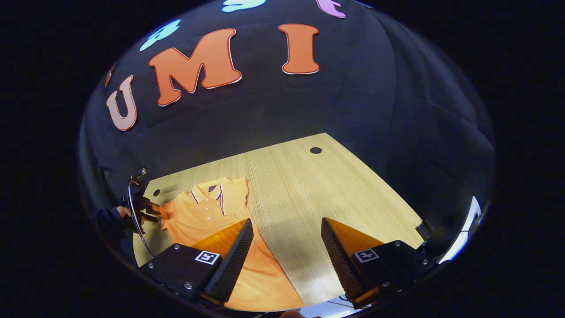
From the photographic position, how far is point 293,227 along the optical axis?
0.324 meters

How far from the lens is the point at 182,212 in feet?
1.216

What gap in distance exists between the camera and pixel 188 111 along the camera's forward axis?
1.448 ft

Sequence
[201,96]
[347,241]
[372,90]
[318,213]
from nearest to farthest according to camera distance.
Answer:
[347,241] → [318,213] → [201,96] → [372,90]

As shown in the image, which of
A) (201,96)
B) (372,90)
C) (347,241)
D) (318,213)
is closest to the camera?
(347,241)

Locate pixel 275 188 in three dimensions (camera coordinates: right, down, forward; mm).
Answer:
(-25, 96, 452)

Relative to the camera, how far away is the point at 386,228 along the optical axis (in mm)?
256

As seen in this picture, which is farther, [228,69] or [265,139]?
[265,139]

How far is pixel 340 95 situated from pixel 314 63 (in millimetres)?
218

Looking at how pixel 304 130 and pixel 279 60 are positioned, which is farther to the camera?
pixel 304 130

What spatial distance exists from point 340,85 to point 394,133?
0.363 meters

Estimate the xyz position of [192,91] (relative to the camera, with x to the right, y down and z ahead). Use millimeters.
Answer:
(-345, -307, 387)

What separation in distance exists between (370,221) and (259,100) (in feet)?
1.965

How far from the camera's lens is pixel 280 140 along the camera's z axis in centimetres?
67.8

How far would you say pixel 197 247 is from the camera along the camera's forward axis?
75 millimetres

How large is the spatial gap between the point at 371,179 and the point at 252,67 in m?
0.614

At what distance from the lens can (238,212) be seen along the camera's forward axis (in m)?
0.372

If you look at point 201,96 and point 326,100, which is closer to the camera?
point 201,96

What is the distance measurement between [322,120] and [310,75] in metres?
0.261

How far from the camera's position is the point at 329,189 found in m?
0.414

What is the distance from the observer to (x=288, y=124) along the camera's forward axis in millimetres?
623

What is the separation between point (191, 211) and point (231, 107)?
1.526ft

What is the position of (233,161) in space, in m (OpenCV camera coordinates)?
(-0.228, -0.006, 0.627)
